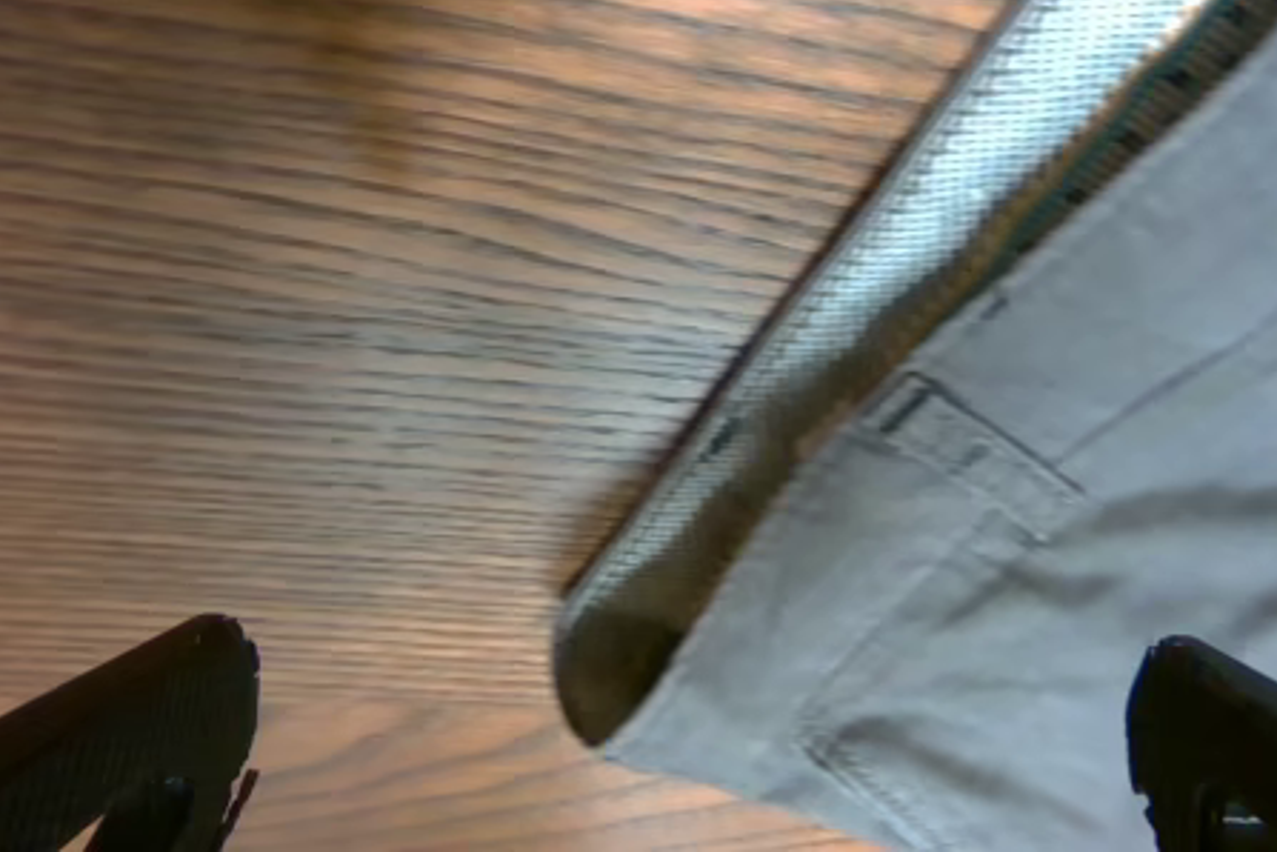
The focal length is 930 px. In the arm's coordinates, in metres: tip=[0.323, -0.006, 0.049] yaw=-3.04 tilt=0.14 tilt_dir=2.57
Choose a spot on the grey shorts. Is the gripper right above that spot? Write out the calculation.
Grey shorts: at (1241, 438)
Going straight down, the gripper lands at: (655, 362)
Error right in the image ≈ 0.093 m
Error up in the image ≈ -0.013 m
Image right, in the arm's axes = (cos(yaw), sin(yaw)) = (cos(-3.04), sin(-3.04)) = (-0.995, -0.101)
Image up, in the arm's axes = (-sin(yaw), cos(yaw)) = (0.101, -0.995)
Move = error right * image right + error up * image up = 0.093 * (-0.995, -0.101) + (-0.013) * (0.101, -0.995) = (-0.094, 0.004) m
New position = tip + move = (0.323, -0.006) + (-0.094, 0.004) = (0.229, -0.002) m
Length of the move = sqrt((-0.094)^2 + 0.004^2) = 0.094 m
Lined up (within 0.02 m)? 0.094 >= 0.02, so no
